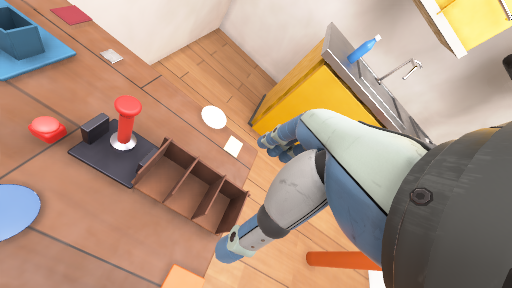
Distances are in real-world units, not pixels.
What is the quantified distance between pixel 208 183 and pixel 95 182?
0.559 ft

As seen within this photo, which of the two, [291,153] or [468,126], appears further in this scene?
[468,126]

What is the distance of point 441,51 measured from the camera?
5.329 ft

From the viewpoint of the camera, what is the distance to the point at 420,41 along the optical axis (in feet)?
5.325

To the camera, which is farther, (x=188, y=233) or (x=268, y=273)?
(x=268, y=273)

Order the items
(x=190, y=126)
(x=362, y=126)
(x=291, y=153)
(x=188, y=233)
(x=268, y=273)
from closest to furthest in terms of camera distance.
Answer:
1. (x=362, y=126)
2. (x=291, y=153)
3. (x=188, y=233)
4. (x=190, y=126)
5. (x=268, y=273)

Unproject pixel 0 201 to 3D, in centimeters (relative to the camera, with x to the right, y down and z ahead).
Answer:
(-29.7, 6.7, 21.0)

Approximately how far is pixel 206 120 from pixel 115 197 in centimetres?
22.8

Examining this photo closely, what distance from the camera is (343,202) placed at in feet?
0.194

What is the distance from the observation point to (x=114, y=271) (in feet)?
0.791

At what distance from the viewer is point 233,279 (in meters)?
1.055

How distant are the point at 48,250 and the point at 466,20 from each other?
69.32 inches

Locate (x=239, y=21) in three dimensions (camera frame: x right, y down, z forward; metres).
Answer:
(-0.181, -1.346, 1.980)

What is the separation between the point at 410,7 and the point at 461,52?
2.497 feet

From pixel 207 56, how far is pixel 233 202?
176.4 centimetres

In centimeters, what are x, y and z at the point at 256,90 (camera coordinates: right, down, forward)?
(0.6, -59.2, 199.6)

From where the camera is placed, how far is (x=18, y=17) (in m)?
0.257

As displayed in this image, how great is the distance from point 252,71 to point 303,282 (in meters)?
2.059

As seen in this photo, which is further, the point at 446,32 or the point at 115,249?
the point at 446,32

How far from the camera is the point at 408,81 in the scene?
6.109 ft

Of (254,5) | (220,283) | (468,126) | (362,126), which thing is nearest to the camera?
(362,126)

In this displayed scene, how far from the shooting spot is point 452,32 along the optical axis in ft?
3.288

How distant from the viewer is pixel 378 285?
1.763 meters
